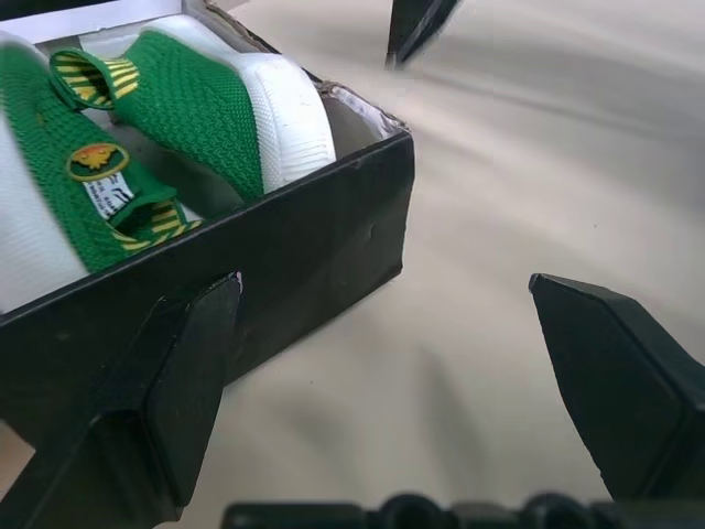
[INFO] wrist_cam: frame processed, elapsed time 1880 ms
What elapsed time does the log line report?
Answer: The log line reports an elapsed time of 1880 ms.
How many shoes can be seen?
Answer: Two shoes
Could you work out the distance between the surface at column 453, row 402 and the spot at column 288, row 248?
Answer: Approximately 7.8 centimeters.
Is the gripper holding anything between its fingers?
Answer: No, the gripper is open with nothing between its fingers.
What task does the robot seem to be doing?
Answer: It seems to be packing or unpacking a pair of green and white shoes.
